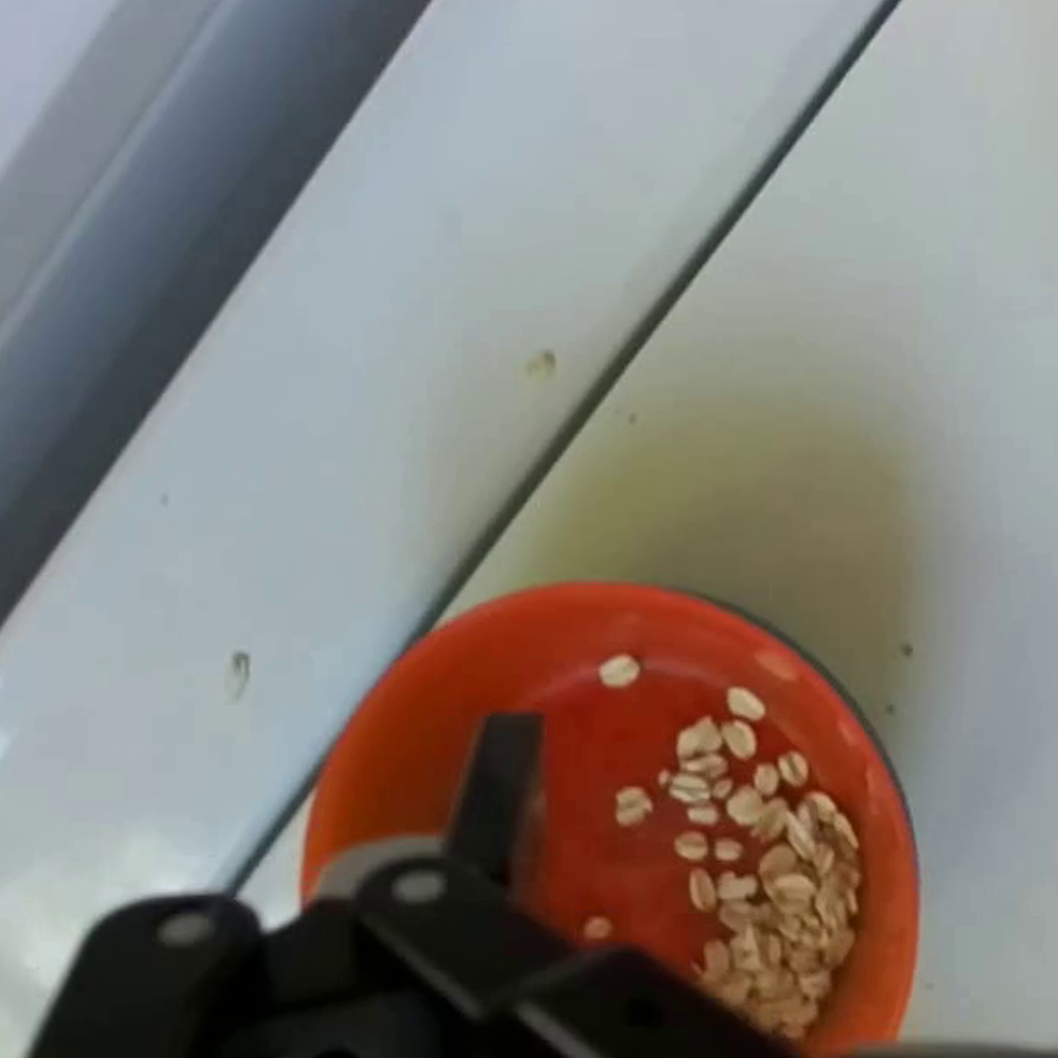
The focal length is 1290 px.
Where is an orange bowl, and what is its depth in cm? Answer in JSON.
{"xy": [579, 757], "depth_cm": 28.6}
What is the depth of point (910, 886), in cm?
23.8
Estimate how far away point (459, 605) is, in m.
0.307
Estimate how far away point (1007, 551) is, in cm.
28.8
